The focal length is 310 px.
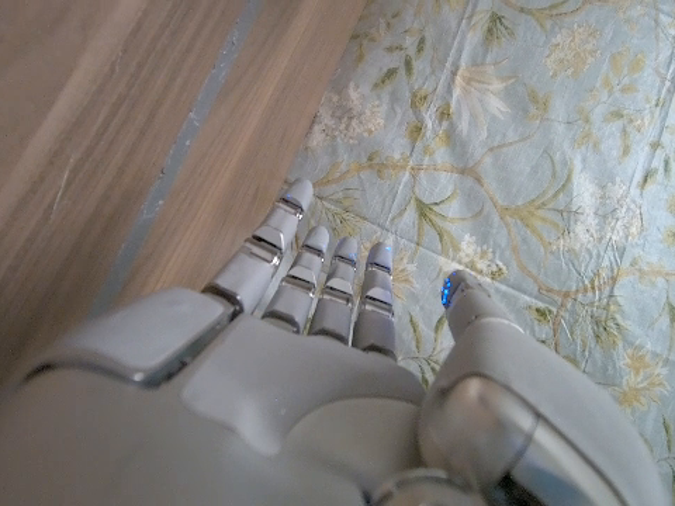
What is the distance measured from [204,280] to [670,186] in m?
0.69

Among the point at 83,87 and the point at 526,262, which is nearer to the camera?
the point at 83,87

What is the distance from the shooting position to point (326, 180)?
49.9 centimetres

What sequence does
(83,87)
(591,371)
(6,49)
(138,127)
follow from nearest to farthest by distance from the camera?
1. (6,49)
2. (83,87)
3. (138,127)
4. (591,371)

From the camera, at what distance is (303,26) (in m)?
0.35

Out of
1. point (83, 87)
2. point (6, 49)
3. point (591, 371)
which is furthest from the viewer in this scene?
point (591, 371)

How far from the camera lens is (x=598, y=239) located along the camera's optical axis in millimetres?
466

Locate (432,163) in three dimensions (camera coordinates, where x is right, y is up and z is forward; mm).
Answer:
(150, 128, 486)

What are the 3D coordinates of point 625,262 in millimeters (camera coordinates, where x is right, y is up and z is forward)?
(449, -14, 465)

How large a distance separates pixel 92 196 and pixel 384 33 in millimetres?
510

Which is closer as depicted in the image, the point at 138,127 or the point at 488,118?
the point at 138,127

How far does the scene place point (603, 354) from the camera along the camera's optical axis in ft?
1.52

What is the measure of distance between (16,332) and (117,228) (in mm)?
70

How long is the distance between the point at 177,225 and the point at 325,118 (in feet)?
1.06

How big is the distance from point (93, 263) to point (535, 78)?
1.947 feet

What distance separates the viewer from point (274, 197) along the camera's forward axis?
0.49 metres

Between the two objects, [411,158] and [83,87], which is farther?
[411,158]

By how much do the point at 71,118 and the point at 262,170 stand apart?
253 millimetres

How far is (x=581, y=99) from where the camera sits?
470 millimetres

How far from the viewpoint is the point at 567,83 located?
0.47 m

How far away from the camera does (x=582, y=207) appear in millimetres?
467

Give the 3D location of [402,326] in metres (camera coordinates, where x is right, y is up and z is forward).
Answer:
(0.103, -0.107, 0.481)

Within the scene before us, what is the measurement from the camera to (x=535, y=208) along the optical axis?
0.47 metres
